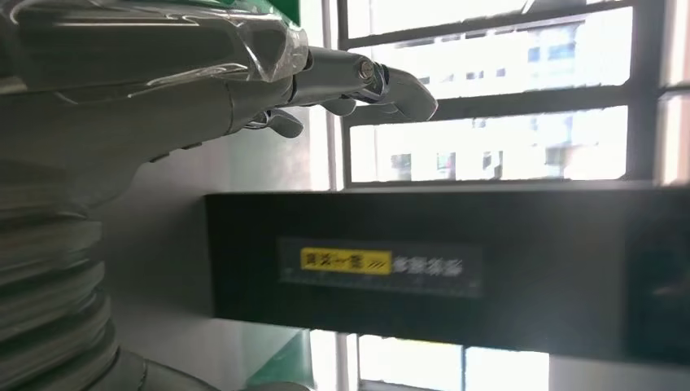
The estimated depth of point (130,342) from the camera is 9.7 in.
